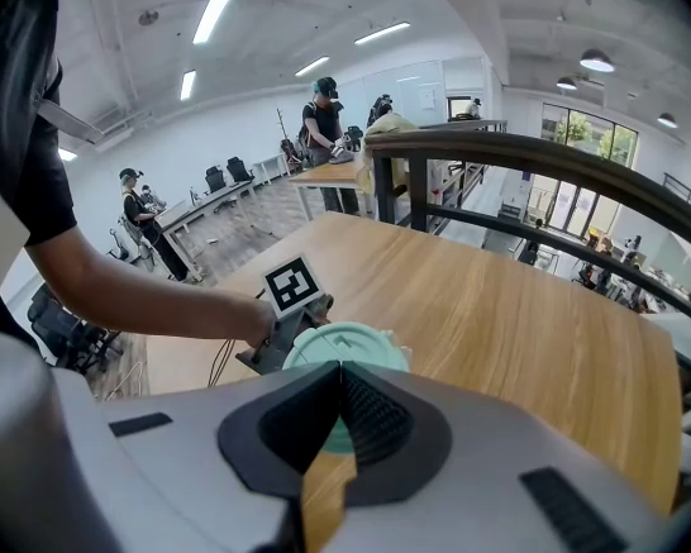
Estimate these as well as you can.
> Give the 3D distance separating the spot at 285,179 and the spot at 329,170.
about 461 centimeters
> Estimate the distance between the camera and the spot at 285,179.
about 516 centimeters
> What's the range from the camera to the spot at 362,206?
about 231 centimeters
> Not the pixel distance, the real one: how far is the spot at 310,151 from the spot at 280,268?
about 190 centimeters
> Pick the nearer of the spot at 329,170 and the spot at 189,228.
the spot at 329,170
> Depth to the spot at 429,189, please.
about 56 centimeters
